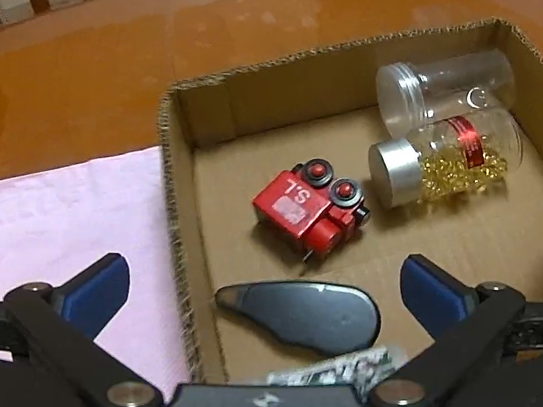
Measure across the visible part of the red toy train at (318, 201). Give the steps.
Physical size ≈ 4.7 cm
Edge pixels: (285, 235), (343, 177)
Size in the image = √((343 − 285)² + (235 − 177)²) = 82 px
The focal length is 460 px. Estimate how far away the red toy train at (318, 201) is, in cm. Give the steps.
Distance = focal length × physical size / size in the image = 460 × 4.7 / 82 = 26.4 cm
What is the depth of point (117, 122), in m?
0.360
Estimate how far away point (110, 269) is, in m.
0.124
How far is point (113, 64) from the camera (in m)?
0.407
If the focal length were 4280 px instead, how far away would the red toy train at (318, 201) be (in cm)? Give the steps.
Distance = focal length × physical size / size in the image = 4280 × 4.7 / 82 = 245.3 cm
